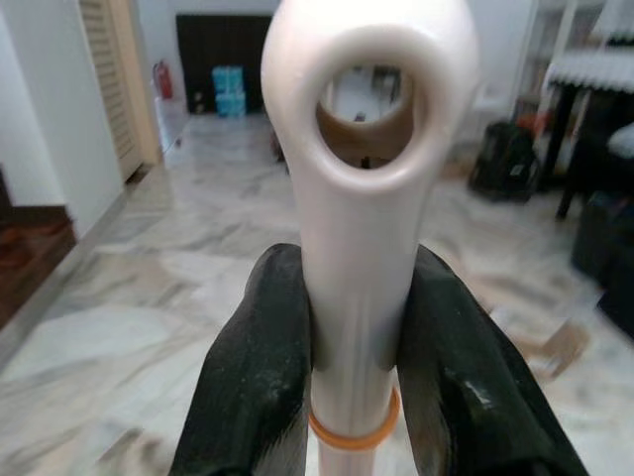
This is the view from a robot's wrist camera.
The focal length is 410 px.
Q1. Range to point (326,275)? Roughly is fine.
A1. It's 7 centimeters away.

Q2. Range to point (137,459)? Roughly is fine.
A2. It's 87 centimeters away.

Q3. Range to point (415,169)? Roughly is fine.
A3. It's 6 centimeters away.

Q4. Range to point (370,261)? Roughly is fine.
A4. It's 7 centimeters away.

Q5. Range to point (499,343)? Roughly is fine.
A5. It's 7 centimeters away.

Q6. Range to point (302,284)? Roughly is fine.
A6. It's 7 centimeters away.

